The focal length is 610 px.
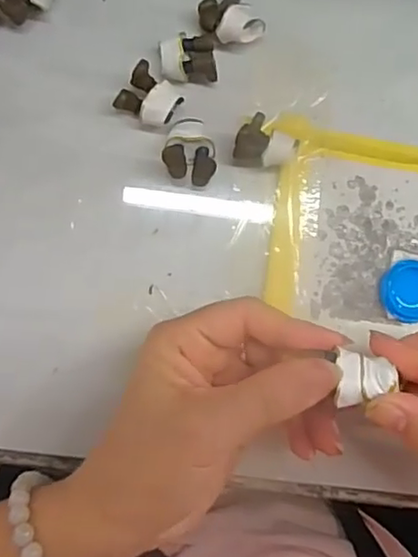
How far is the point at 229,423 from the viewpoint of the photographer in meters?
0.233

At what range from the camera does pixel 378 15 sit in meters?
0.298

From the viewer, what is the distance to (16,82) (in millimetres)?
296

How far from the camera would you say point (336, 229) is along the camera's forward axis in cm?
29.7

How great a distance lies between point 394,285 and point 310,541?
17.3cm

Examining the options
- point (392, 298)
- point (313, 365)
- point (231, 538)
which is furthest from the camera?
point (231, 538)

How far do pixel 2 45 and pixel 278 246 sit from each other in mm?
166

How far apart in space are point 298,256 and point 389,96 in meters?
0.095

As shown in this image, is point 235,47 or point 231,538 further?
point 231,538

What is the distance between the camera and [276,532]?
0.370 m

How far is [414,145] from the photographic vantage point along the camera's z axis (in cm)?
29.9

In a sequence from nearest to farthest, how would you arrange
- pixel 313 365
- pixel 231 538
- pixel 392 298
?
pixel 313 365
pixel 392 298
pixel 231 538

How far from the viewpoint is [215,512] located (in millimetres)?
375

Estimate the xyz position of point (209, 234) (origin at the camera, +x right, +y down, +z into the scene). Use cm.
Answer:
(0.0, -2.2, 29.7)

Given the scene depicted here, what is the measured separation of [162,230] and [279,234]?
0.186ft

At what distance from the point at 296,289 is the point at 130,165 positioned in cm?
10.1

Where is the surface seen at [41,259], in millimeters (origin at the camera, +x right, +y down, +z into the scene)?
(-77, -10, 292)

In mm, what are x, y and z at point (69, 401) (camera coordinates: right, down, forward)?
(-63, 55, 294)

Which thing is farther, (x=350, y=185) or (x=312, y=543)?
(x=312, y=543)

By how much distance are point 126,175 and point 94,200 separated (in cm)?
1.9

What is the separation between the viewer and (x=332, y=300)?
0.297 m

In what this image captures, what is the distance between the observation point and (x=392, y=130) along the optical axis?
0.298 m
